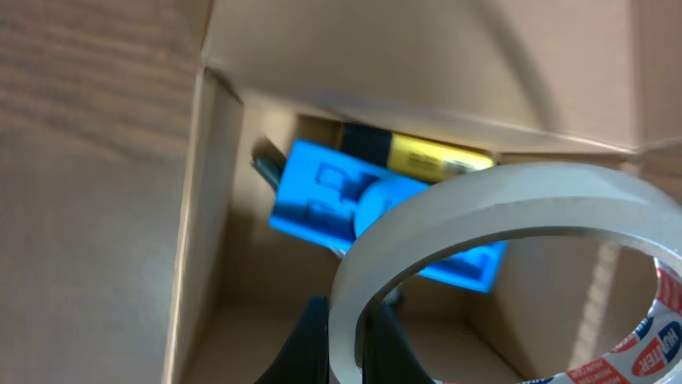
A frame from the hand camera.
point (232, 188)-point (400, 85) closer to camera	point (400, 85)
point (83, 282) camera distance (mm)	215
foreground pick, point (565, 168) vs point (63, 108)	point (565, 168)
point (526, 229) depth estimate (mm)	67
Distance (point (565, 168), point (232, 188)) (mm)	191
